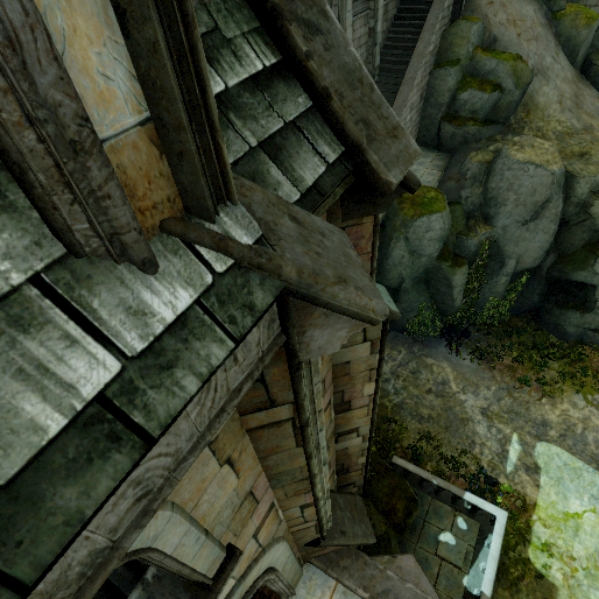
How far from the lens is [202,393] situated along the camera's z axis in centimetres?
179

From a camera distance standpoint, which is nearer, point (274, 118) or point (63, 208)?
point (63, 208)

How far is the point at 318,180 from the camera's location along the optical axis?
3285mm

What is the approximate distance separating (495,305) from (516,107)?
9910 mm

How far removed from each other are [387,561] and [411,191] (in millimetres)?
7326

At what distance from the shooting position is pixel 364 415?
25.9 feet

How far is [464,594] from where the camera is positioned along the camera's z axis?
10.7 m

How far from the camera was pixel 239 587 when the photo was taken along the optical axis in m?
4.20

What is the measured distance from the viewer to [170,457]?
1.74 metres

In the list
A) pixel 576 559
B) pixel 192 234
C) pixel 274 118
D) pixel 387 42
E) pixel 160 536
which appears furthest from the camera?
pixel 387 42

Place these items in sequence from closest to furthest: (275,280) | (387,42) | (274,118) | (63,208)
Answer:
1. (63,208)
2. (275,280)
3. (274,118)
4. (387,42)

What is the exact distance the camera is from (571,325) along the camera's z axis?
16.9 meters

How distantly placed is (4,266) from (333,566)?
848 centimetres

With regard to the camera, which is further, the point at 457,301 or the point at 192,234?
the point at 457,301

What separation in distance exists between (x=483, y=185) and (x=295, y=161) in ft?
50.9

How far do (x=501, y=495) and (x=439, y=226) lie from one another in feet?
34.2

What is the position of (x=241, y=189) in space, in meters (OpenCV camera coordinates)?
(-0.34, -0.66, 2.26)

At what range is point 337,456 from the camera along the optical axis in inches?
360

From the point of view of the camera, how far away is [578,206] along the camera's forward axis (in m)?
14.8

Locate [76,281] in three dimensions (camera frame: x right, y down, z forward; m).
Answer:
(-0.79, -0.06, 1.34)

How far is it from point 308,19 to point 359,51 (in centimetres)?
1566

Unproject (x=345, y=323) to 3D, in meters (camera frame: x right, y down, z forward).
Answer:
(0.30, 0.15, 2.39)
